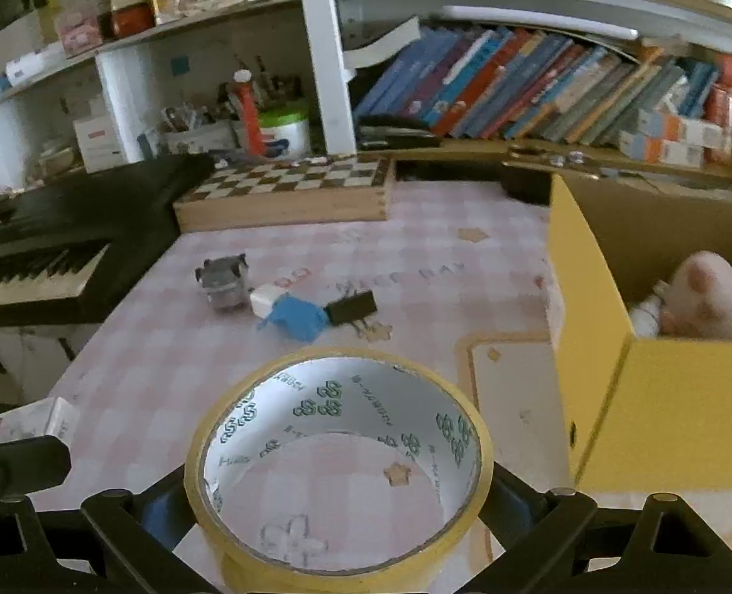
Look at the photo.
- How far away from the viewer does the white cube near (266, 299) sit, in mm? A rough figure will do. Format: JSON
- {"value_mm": 404}
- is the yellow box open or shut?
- open
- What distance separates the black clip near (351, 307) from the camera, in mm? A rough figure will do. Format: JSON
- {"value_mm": 403}
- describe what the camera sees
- A gripper holds a roll of tape over a pink checkered tablecloth with a few small items, a chessboard, a keyboard and a yellow box around it, and shelves of books and supplies behind.
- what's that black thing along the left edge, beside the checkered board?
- a piano keyboard
